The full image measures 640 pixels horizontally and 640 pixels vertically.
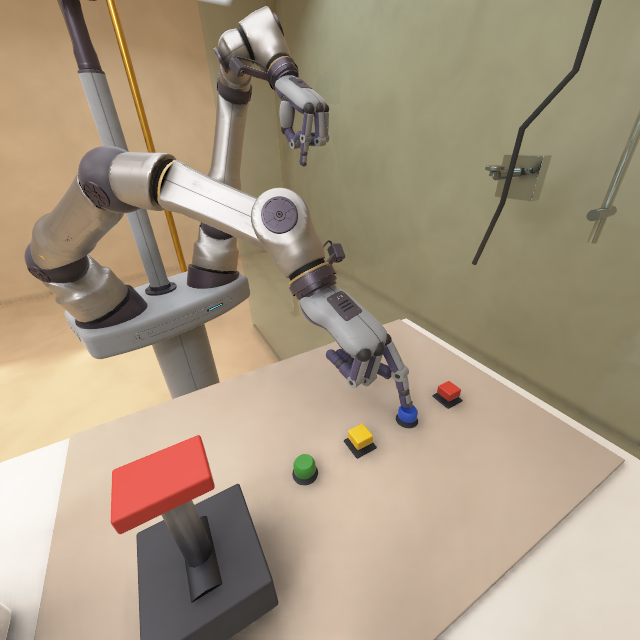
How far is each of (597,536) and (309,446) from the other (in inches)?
12.15

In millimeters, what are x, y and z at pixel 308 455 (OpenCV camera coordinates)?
(-14, 161, 372)

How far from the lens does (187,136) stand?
298.4 cm

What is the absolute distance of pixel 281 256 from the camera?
0.387m

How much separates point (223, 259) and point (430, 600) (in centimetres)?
90.1

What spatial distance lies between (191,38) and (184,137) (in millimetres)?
768

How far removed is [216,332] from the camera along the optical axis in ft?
7.495

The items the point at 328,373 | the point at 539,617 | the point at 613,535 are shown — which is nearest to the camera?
the point at 539,617

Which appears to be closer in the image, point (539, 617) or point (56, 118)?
point (539, 617)

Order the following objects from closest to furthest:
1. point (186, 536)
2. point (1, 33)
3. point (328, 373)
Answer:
point (186, 536) → point (328, 373) → point (1, 33)

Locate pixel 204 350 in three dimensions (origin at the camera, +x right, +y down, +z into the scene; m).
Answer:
(-0.379, 0.100, 1.027)

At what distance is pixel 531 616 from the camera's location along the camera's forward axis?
0.856 feet

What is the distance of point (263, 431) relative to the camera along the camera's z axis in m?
0.432

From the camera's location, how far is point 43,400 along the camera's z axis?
5.695ft

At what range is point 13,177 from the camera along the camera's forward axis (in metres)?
2.539

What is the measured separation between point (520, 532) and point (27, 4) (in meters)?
3.832

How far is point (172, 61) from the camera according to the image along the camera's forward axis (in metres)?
2.707

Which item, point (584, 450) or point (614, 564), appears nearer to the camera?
point (614, 564)

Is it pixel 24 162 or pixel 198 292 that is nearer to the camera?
pixel 198 292

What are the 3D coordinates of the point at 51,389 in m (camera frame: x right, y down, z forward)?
(-1.555, 0.403, 1.813)

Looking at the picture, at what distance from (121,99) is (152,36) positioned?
22.14 inches

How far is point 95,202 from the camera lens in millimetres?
477

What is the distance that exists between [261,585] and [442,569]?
0.555 feet
